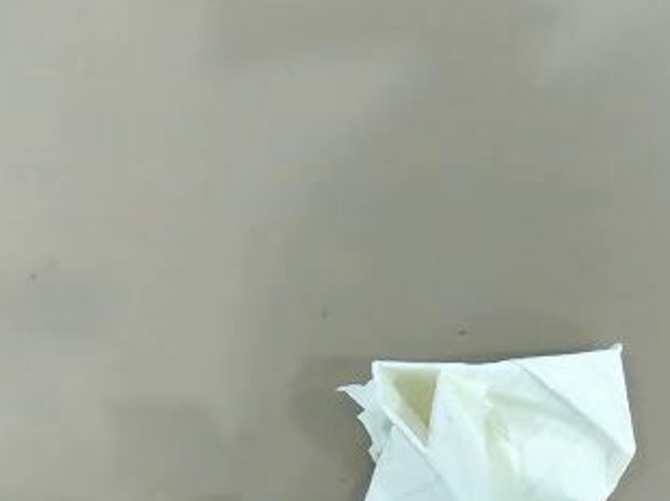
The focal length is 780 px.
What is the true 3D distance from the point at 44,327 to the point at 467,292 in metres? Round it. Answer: 0.09 meters
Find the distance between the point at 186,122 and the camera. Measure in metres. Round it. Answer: 0.14 meters
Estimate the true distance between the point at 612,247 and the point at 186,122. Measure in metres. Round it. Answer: 0.08 meters
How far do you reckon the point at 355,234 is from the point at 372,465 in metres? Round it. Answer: 0.05 meters
